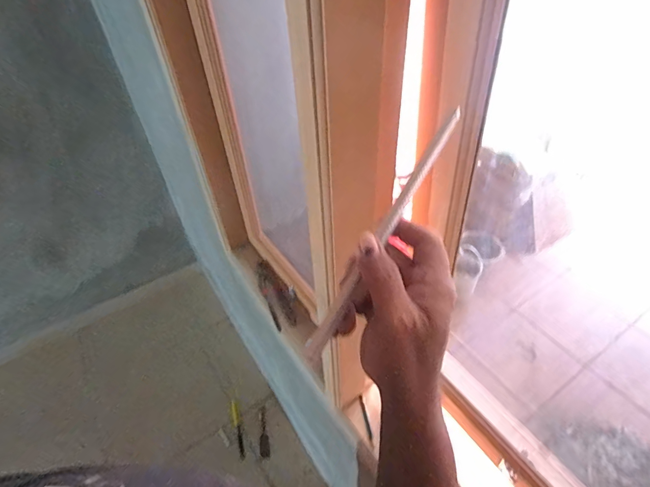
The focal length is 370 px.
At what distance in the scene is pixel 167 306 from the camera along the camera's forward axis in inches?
80.18

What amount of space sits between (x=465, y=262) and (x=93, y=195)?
1875 millimetres

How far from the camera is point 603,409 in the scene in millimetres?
1718

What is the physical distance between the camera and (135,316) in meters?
2.014

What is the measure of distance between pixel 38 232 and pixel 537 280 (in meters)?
2.593

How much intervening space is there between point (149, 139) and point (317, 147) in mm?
1528

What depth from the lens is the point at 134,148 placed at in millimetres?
1655

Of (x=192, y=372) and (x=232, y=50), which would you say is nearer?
(x=232, y=50)

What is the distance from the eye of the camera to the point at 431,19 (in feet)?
1.071

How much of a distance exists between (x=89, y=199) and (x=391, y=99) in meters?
1.812

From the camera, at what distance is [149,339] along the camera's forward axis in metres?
1.982

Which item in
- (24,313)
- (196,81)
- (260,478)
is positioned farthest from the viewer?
(24,313)

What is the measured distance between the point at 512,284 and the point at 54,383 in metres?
2.463

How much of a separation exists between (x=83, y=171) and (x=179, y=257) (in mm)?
626

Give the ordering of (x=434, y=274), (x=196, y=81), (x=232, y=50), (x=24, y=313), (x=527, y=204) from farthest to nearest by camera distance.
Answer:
(x=527, y=204) > (x=24, y=313) > (x=196, y=81) > (x=232, y=50) > (x=434, y=274)

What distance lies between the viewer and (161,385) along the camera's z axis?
186.9 cm

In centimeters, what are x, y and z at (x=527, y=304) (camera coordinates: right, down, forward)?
(111.3, 33.2, 205.4)

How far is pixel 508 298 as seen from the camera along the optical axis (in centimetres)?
202.3

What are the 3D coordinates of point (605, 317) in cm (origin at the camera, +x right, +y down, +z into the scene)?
(148.1, 39.0, 197.9)

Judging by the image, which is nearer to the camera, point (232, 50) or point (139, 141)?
point (232, 50)

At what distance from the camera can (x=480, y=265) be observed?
6.586 ft

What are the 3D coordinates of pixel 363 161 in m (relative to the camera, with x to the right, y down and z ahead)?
(0.041, -0.087, 0.397)
